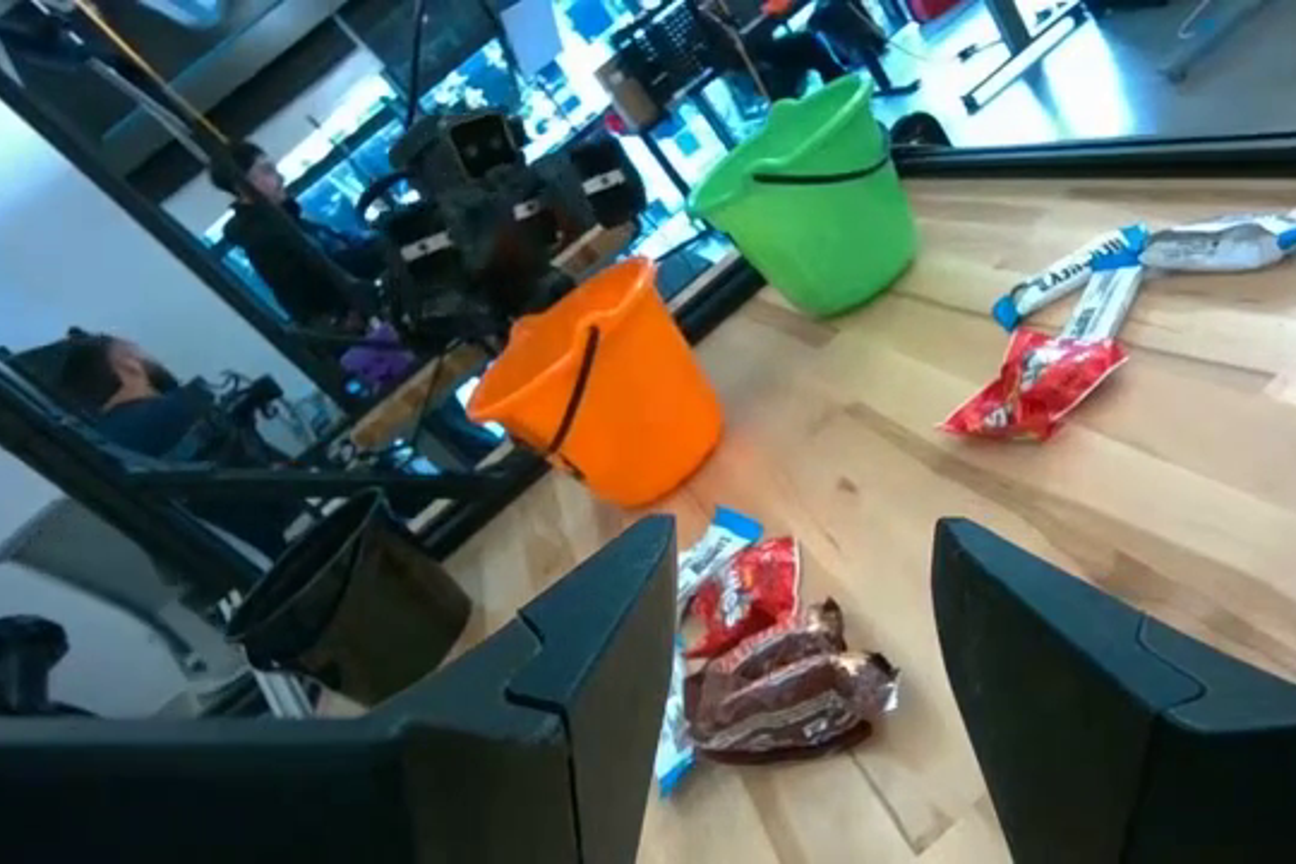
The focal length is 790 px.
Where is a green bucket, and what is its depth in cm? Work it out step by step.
Position in the image: (798, 195)
Opposite edges: (759, 270), (884, 141)
Size in the image = sqrt((884 - 759)**2 + (270 - 141)**2) = 180 px
True size ~ 12.7 cm
Depth = focal length * true size / size in the image = 790 * 12.7 / 180 = 55.7 cm
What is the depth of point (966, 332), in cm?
48.7
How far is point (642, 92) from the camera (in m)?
3.750
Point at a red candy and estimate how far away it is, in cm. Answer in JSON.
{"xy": [1054, 370], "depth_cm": 37.7}
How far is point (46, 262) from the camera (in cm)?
204.0
